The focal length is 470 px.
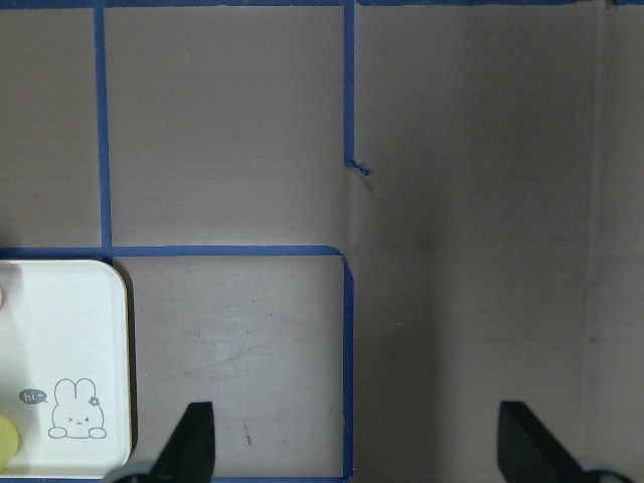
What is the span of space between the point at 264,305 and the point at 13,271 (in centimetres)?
25.2

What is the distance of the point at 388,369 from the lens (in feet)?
1.55

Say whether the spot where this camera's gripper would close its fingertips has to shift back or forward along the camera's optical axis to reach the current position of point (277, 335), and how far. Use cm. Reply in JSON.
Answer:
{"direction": "forward", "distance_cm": 30.8}

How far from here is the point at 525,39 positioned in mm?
449

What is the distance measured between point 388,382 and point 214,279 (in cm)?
20.4

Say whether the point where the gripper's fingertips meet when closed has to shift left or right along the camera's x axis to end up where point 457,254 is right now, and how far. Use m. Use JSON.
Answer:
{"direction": "right", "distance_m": 0.118}

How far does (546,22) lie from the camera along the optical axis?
1.469 ft

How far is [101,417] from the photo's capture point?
47.3 centimetres

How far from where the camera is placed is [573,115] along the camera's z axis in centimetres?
45.4

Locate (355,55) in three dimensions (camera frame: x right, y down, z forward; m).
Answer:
(0.028, -0.179, 0.449)

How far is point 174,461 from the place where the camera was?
11.1 centimetres

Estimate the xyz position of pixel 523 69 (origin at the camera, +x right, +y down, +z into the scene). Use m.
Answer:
(0.191, -0.166, 0.451)

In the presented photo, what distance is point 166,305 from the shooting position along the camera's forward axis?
46.6cm

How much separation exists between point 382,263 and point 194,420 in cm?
34.7

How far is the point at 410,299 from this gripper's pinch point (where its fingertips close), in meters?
0.31

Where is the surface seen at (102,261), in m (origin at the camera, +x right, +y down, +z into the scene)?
(-0.223, 0.020, 0.463)

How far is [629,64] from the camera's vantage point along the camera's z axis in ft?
1.48

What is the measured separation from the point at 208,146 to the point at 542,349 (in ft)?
1.28

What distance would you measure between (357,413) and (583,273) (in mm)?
267

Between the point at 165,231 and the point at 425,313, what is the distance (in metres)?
0.27

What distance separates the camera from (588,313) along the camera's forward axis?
0.47m

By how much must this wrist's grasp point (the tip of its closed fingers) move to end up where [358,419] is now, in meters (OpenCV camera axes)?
(0.021, 0.124, 0.315)
